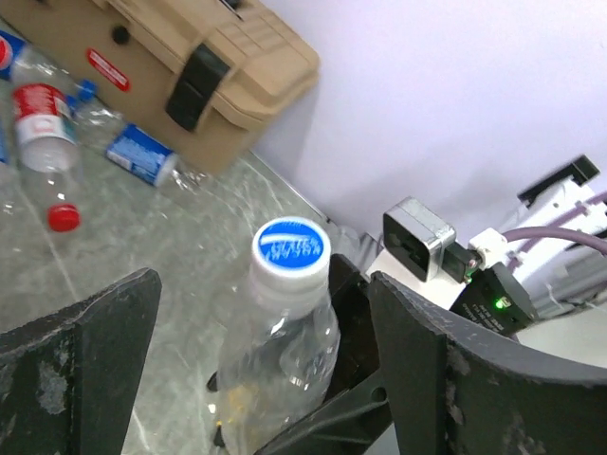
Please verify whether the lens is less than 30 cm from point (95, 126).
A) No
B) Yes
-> A) No
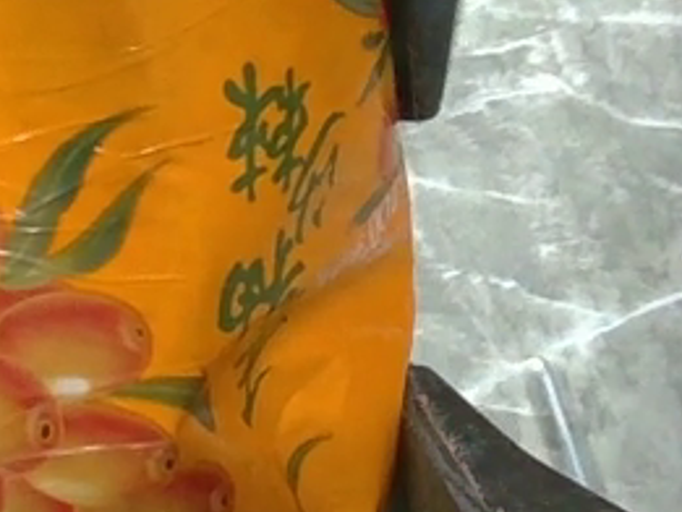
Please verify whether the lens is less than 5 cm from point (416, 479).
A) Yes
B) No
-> B) No
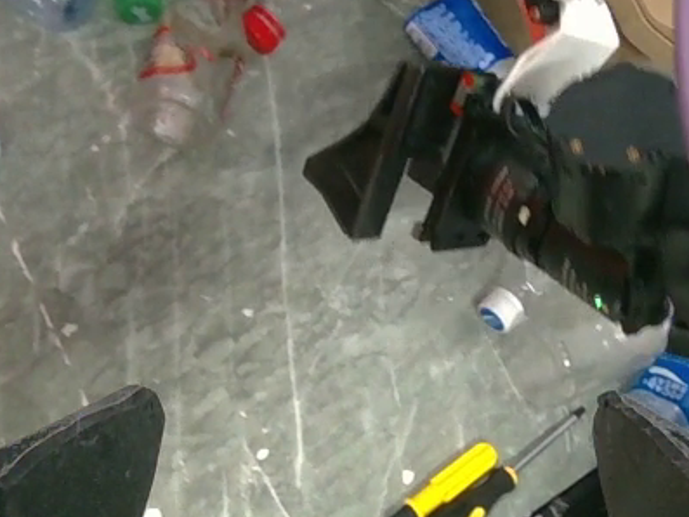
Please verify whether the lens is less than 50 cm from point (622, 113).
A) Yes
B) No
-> A) Yes
